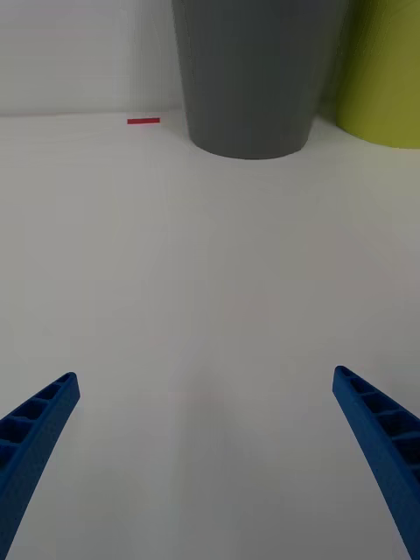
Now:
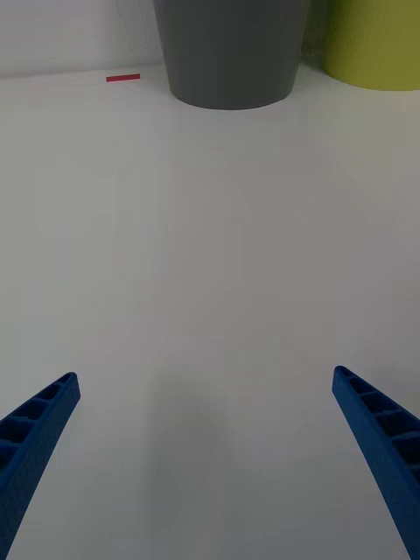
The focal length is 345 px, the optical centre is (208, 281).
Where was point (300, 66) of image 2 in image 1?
[315, 119]
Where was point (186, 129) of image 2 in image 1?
[203, 175]
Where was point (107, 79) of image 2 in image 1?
[128, 121]
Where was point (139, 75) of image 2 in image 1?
[159, 119]
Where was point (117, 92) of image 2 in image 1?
[137, 134]
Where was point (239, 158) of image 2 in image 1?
[253, 208]
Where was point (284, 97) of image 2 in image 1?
[299, 149]
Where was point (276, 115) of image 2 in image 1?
[290, 166]
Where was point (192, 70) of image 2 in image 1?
[211, 120]
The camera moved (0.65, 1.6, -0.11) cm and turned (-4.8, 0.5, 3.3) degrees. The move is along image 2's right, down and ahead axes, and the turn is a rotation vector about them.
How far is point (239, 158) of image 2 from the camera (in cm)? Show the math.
Match in image 1: (253, 208)
Lens distortion: small
Without the rotation = (253, 208) rotated by (4.8, -0.5, -3.3) degrees = (246, 175)
Disparity in y = 175 - 158 = 17 px
Pixels from centre = 175 - 281 = -106 px
Depth = (focal length * move down - pixels from centre * move ahead) / disparity = (345 * 1.6 - (-106) * (-0.11)) / 17 = (552 - 11.66) / 17 = 540.34 / 17 = 31.8 cm
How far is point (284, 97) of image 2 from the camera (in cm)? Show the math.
Match in image 1: (299, 149)
Lens distortion: small
Without the rotation = (299, 149) rotated by (4.8, -0.5, -3.3) degrees = (290, 110)
Disparity in y = 110 - 97 = 13 px
Pixels from centre = 110 - 281 = -171 px
Depth = (focal length * move down - pixels from centre * move ahead) / disparity = (345 * 1.6 - (-171) * (-0.11)) / 13 = (552 - 18.81) / 13 = 533.19 / 13 = 41.0 cm
